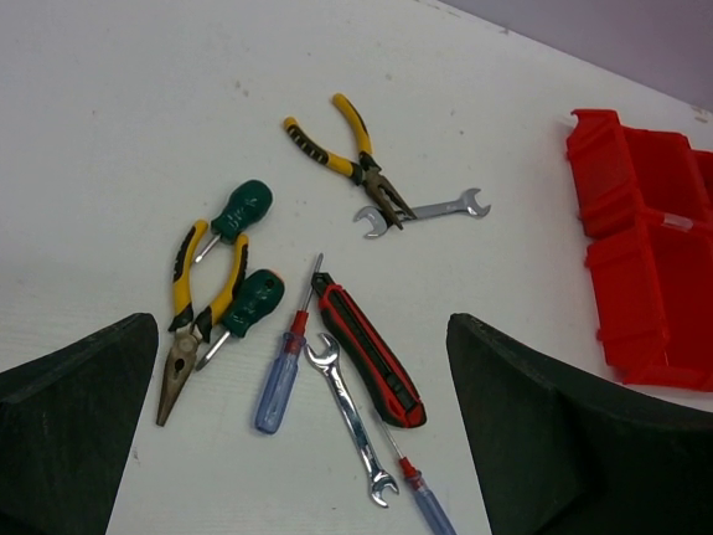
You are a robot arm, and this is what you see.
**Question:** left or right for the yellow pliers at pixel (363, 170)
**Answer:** Right.

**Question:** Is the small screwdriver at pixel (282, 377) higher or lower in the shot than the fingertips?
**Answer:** Lower.

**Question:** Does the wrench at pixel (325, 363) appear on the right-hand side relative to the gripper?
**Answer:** Yes.

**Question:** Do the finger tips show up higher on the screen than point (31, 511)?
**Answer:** Yes.

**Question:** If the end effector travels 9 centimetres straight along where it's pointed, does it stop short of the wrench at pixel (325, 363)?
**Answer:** Yes.

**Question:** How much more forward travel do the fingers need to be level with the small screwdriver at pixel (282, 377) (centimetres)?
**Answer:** Approx. 9.5 centimetres.

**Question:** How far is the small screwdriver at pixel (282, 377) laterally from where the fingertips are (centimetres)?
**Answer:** Left by 2.3 centimetres.

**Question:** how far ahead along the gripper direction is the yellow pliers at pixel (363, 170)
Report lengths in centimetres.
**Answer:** Approx. 29.9 centimetres.

